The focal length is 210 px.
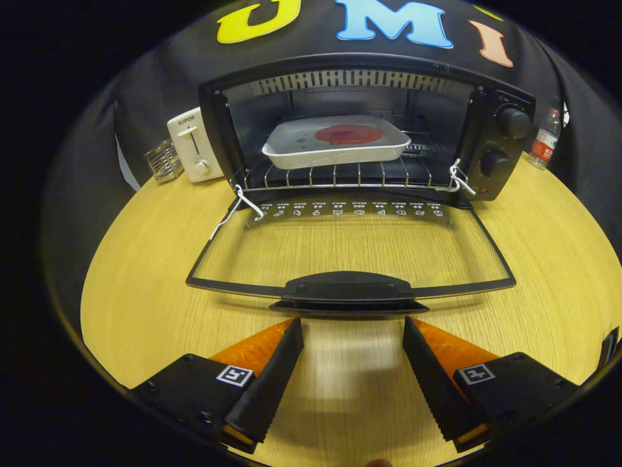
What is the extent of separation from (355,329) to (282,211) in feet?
0.52

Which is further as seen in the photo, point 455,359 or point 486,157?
point 486,157

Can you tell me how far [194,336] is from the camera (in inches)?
6.39

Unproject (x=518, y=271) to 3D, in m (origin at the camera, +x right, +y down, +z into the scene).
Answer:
(0.206, 0.043, 0.135)

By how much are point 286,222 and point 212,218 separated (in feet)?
0.38

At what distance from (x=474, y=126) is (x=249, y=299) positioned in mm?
279

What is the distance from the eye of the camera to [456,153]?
0.544 ft

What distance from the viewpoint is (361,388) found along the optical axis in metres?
0.11

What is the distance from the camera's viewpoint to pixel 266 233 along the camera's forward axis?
0.721 ft

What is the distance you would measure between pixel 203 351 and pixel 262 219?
17.0cm

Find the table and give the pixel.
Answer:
(538, 311)

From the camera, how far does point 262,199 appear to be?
241mm

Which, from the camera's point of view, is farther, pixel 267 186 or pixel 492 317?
pixel 267 186

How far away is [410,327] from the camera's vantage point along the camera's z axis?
0.378 feet

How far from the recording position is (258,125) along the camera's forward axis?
0.780 ft

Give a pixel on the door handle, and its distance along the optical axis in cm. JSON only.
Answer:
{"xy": [348, 293], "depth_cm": 12.5}

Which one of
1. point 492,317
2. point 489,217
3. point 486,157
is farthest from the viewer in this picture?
point 489,217

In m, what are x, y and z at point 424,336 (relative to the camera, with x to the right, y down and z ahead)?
(0.065, 0.072, 0.100)

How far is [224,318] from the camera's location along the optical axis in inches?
6.72
